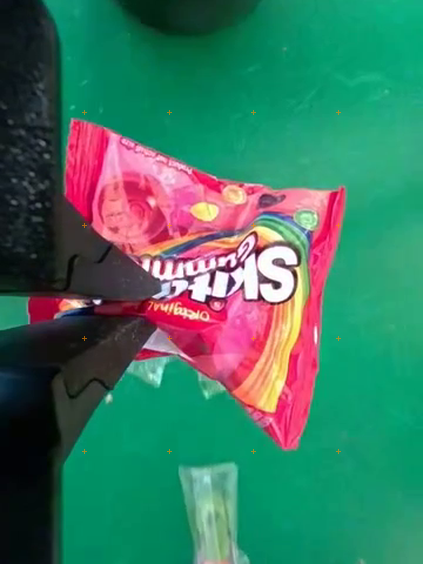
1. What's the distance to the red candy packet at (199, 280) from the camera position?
Seen from the camera, the red candy packet at (199, 280) lies at a depth of 102 mm.
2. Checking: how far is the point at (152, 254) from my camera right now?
From where the picture was taken, the point at (152, 254) is about 107 mm away.
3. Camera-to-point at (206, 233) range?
Along the camera's viewing axis, the point at (206, 233) is 111 mm out.
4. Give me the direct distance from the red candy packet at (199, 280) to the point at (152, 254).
A string stretched from the red candy packet at (199, 280) to the point at (152, 254) would measure 16 mm.
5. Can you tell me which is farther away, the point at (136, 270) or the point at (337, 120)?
Of the two, the point at (136, 270) and the point at (337, 120), the farther is the point at (337, 120).
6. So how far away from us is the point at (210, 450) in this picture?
In this image, the depth of the point at (210, 450) is roughly 250 mm.
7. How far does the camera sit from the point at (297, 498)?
The point at (297, 498) has a depth from the camera of 265 mm.
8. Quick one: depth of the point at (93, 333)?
The picture puts the point at (93, 333) at a depth of 77 mm.
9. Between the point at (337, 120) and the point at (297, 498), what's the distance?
The distance of the point at (337, 120) from the point at (297, 498) is about 253 mm.
